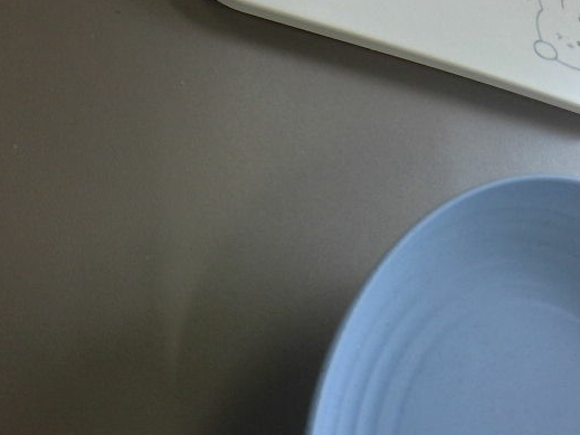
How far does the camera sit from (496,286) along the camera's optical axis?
8.33 inches

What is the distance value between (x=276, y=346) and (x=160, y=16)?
0.141 m

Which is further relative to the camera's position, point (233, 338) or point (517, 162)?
point (517, 162)

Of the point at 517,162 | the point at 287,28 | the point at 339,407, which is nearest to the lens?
the point at 339,407

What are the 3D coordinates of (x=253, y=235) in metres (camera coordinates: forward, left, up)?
(0.208, 0.015, -0.007)

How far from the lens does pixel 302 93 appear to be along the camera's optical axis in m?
0.235

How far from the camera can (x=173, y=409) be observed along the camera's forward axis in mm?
178

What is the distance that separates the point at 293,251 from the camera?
0.214 m

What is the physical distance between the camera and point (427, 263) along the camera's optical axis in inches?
7.37

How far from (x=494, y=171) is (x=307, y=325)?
0.453ft

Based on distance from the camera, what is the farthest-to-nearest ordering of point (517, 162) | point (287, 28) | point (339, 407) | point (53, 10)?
point (517, 162) → point (287, 28) → point (53, 10) → point (339, 407)

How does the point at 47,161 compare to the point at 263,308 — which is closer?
the point at 47,161

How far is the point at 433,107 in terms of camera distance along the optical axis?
269mm

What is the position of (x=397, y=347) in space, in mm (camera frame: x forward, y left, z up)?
(188, -39, -47)

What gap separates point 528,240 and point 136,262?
0.496ft

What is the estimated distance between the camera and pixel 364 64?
0.837 feet

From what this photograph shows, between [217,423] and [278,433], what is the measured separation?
2.5cm

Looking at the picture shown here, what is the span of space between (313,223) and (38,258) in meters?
0.108

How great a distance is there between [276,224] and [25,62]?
0.112m

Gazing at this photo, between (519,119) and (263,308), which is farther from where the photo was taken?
(519,119)

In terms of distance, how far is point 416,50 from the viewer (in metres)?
0.259

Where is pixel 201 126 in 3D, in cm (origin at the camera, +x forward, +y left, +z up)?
(20.9, 3.6, 3.6)

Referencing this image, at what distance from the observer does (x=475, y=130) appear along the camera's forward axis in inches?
10.95
